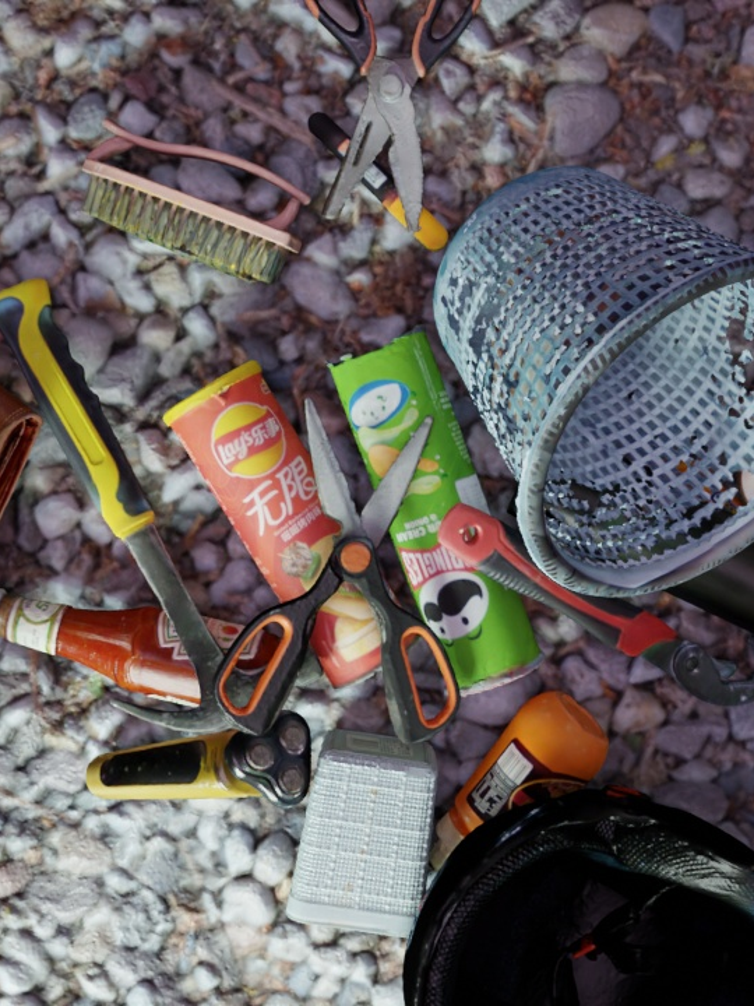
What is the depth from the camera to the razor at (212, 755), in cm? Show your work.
Edges: (87, 768), (312, 768)
Physical size across the view: about 14.8 cm
Apparent size = 312 - 87 = 225 px
Focal length: about 1280 px
Distance from the camera = focal length * physical size / apparent size = 1280 * 14.8 / 225 = 84.2 cm
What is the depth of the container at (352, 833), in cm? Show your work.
Edges: (384, 735), (350, 932)
Physical size across the view: about 13.3 cm
Apparent size = sqrt((384 - 350)^2 + (932 - 735)^2) = 200 px
Distance from the camera = focal length * physical size / apparent size = 1280 * 13.3 / 200 = 85.1 cm
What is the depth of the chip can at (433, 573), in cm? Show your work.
Edges: (375, 349), (499, 686)
Physical size across the view: about 23.7 cm
Apparent size = sqrt((499 - 375)^2 + (686 - 349)^2) = 359 px
Distance from the camera = focal length * physical size / apparent size = 1280 * 23.7 / 359 = 84.5 cm
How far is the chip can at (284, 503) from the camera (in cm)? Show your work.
Edges: (203, 387), (375, 669)
Physical size across the view: about 21.8 cm
Apparent size = sqrt((375 - 203)^2 + (669 - 387)^2) = 330 px
Distance from the camera = focal length * physical size / apparent size = 1280 * 21.8 / 330 = 84.6 cm
